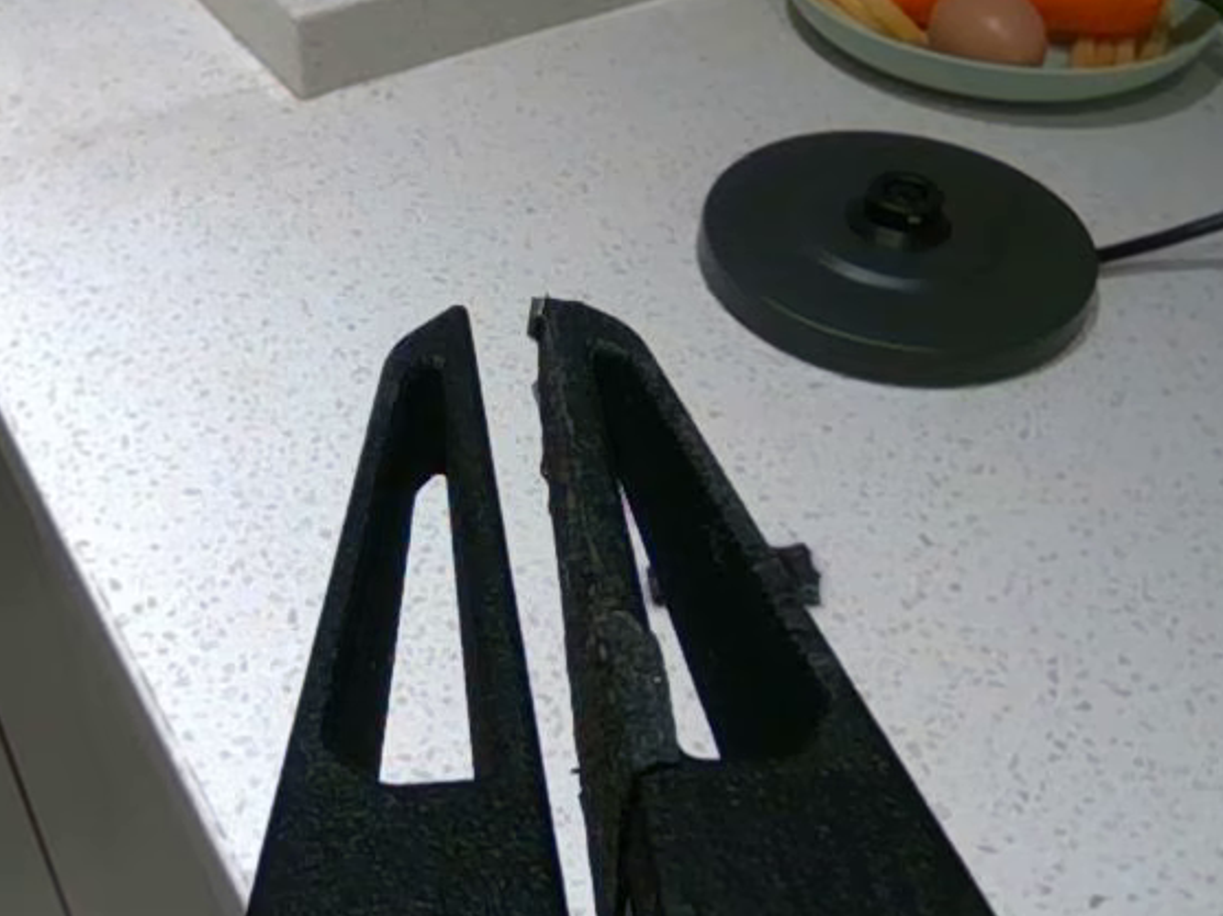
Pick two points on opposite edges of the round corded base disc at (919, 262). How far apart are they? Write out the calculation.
Real size ≈ 13.7 cm
Opposite edges: (699, 233), (1097, 287)
Size in the image = √((1097 − 699)² + (287 − 233)²) = 402 px
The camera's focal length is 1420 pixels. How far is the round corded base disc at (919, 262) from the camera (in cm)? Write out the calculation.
Distance from the camera = focal length × real size / size in the image = 1420 × 13.7 / 402 = 48.4 cm
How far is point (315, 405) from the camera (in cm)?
46.9
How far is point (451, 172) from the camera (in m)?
0.572
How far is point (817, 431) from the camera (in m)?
0.454
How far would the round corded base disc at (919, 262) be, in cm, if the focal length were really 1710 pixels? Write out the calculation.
Distance from the camera = focal length × real size / size in the image = 1710 × 13.7 / 402 = 58.3 cm
